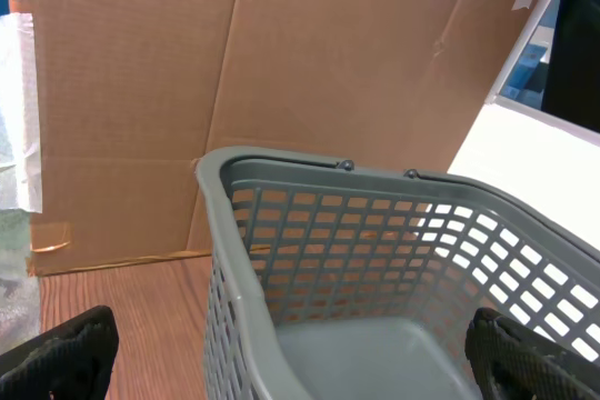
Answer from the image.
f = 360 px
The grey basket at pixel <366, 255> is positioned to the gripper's right.
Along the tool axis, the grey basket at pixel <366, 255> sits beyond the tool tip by 0.319 m.
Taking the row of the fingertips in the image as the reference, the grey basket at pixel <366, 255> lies above it.
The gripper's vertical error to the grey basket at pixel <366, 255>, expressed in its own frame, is 0.198 m down.
